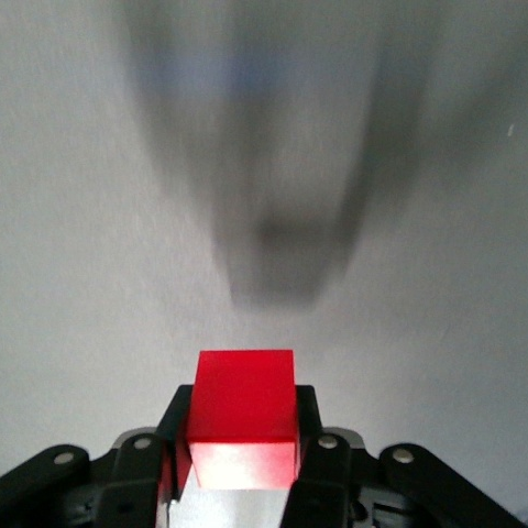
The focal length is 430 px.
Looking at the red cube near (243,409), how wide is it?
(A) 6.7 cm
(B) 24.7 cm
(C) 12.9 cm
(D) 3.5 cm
D

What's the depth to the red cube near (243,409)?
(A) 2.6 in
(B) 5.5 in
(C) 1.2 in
B

